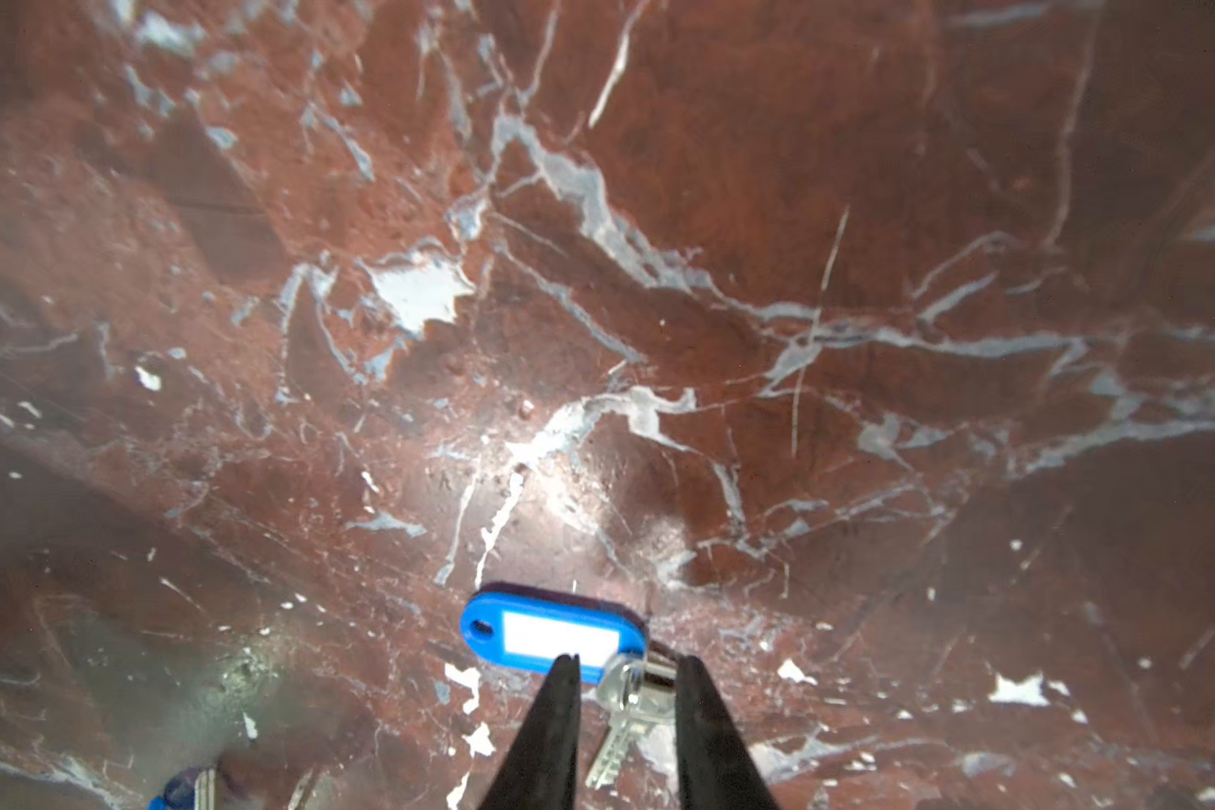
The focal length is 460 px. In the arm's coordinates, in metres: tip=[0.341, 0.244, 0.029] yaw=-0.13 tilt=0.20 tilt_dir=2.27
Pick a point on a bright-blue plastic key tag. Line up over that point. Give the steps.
Bright-blue plastic key tag: at (522, 626)
Spot straight below the gripper: (639, 605)
Error right in the image ≈ -0.029 m
Error up in the image ≈ -0.008 m
Image right, in the arm's axes = (cos(yaw), sin(yaw)) = (cos(-0.13), sin(-0.13)) = (0.992, -0.130)
Image up, in the arm's axes = (-sin(yaw), cos(yaw)) = (0.130, 0.992)
Move = error right · image right + error up · image up = -0.029 · (0.992, -0.130) + (-0.008) · (0.130, 0.992) = (-0.030, -0.004) m
Target = tip + move = (0.341, 0.244) + (-0.030, -0.004) = (0.311, 0.240) m
Length of the move = √((-0.030)² + (-0.004)²) = 0.030 m
Lined up to begin with (within 0.02 m)? 0.030 ≥ 0.02, so no
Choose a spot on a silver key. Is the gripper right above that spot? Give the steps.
Silver key: at (636, 689)
Spot straight below the gripper: (639, 605)
Error right in the image ≈ 0.000 m
Error up in the image ≈ -0.021 m
Image right, in the arm's axes = (cos(yaw), sin(yaw)) = (cos(-0.13), sin(-0.13)) = (0.992, -0.130)
Image up, in the arm's axes = (-sin(yaw), cos(yaw)) = (0.130, 0.992)
Move = error right · image right + error up · image up = 0.000 · (0.992, -0.130) + (-0.021) · (0.130, 0.992) = (-0.003, -0.021) m
Target = tip + move = (0.341, 0.244) + (-0.003, -0.021) = (0.338, 0.223) m
Length of the move = √((-0.003)² + (-0.021)²) = 0.021 m
Lined up (within 0.02 m)? 0.021 ≥ 0.02, so no
